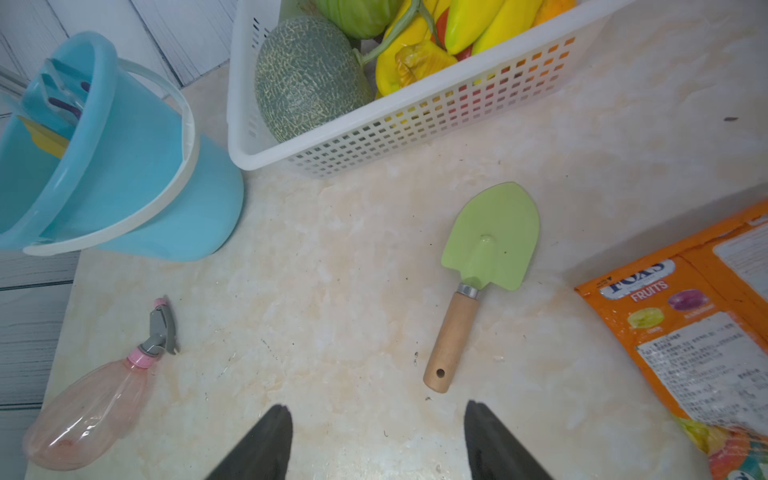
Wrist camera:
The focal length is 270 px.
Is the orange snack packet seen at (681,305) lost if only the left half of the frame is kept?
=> Yes.
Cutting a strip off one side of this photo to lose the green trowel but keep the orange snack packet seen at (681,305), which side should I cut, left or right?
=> Left.
